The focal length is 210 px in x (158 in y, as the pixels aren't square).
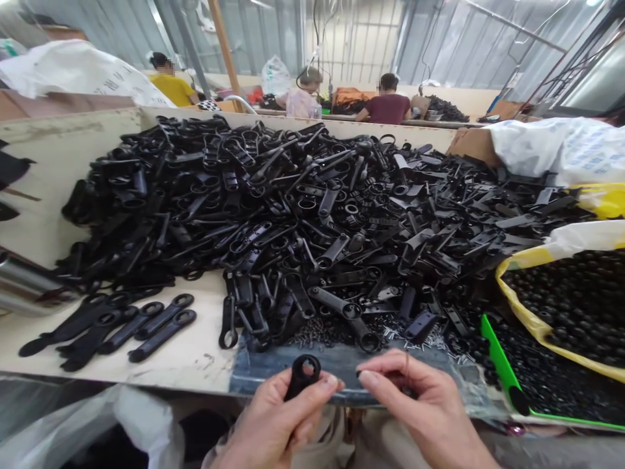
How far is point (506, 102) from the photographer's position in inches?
78.41

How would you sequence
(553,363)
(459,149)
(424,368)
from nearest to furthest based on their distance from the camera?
1. (424,368)
2. (553,363)
3. (459,149)

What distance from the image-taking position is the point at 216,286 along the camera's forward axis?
0.419 metres

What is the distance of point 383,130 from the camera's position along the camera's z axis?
0.458 metres

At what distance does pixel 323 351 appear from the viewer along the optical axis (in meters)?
0.308

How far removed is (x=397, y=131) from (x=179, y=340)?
0.677 meters

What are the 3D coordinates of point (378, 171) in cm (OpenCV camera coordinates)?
(14.1, -17.4, 41.8)

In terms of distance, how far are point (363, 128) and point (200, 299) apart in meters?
0.586

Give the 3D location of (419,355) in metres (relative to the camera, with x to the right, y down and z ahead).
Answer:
(0.163, 0.243, 0.299)

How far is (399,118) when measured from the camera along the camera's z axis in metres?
1.822

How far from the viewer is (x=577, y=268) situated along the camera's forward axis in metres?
0.324

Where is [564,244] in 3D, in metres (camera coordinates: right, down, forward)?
(0.378, 0.020, 0.274)

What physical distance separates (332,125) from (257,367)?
0.621 metres

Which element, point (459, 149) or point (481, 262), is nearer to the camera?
point (481, 262)

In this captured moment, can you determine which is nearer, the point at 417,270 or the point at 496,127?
the point at 417,270

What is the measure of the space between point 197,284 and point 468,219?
0.556 meters

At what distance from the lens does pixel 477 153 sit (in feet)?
1.563

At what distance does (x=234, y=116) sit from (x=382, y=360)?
63.4cm

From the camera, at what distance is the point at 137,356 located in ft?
1.001

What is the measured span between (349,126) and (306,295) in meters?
0.491

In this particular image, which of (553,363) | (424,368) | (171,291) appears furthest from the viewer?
(171,291)

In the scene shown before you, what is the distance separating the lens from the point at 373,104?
70.28 inches

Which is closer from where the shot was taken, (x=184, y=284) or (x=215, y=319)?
(x=215, y=319)
